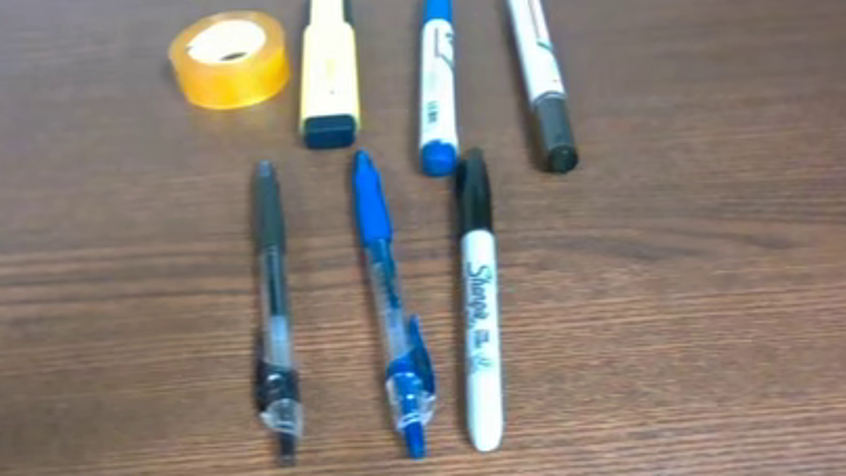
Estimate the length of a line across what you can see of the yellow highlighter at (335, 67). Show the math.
Physical size ≈ 2.6 cm
Edge pixels: (302, 67), (357, 67)
Apparent size = 357 − 302 = 55 px
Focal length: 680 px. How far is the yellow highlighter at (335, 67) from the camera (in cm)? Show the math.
Distance from the camera = focal length × physical size ÷ apparent size = 680 × 2.6 ÷ 55 = 32.1 cm
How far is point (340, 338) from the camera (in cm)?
24.5
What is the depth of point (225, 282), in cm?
26.3
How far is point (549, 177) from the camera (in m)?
0.29
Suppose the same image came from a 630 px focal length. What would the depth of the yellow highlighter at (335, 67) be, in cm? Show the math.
Distance from the camera = focal length × physical size ÷ apparent size = 630 × 2.6 ÷ 55 = 29.8 cm
